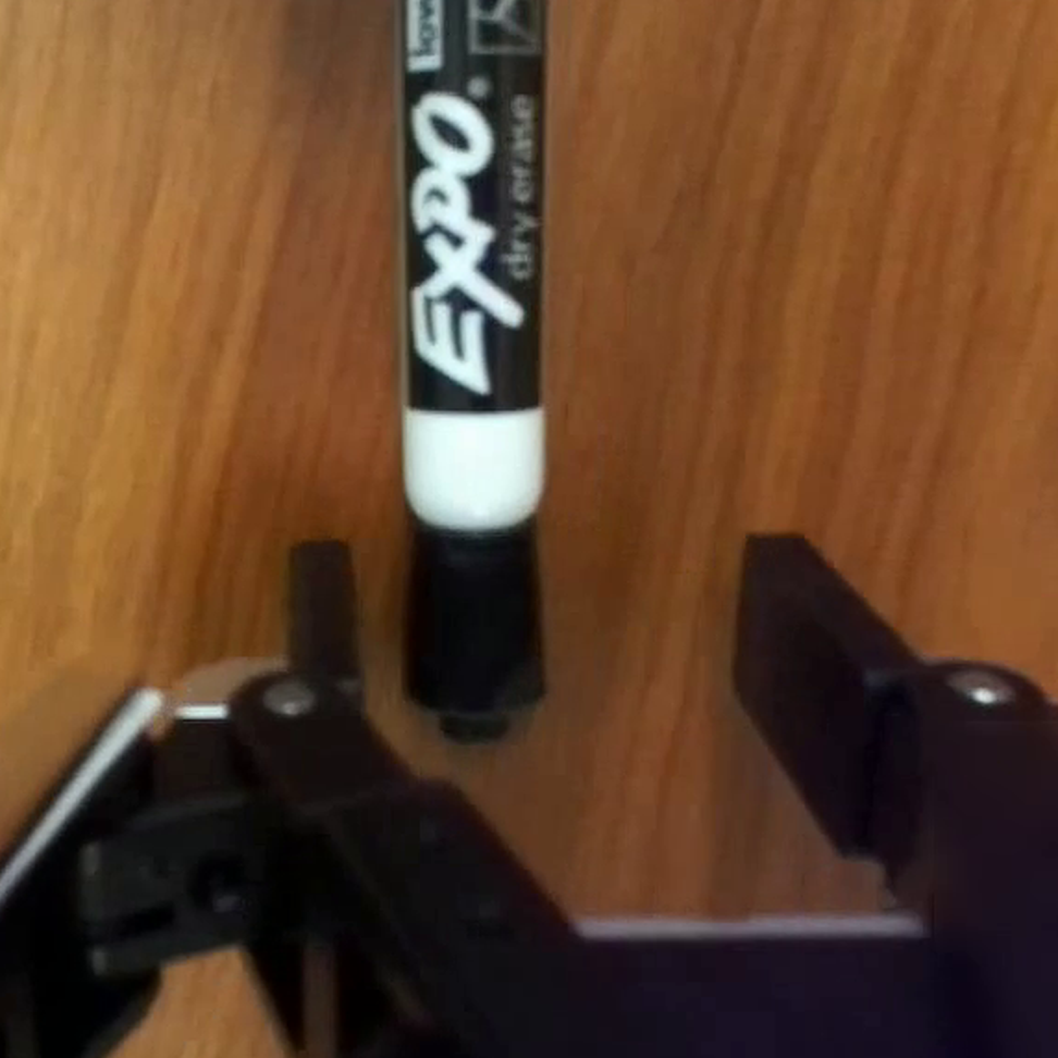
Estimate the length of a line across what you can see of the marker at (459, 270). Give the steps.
Actual size: about 1.5 cm
Edges: (402, 270), (542, 270)
Apparent size = 542 - 402 = 140 px
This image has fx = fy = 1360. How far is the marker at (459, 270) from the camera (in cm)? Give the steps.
Depth = focal length * actual size / apparent size = 1360 * 1.5 / 140 = 14.6 cm
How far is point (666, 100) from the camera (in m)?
0.16
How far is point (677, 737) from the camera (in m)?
0.18
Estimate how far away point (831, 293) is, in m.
0.17
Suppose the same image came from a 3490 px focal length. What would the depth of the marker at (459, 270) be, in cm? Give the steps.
Depth = focal length * actual size / apparent size = 3490 * 1.5 / 140 = 37.4 cm
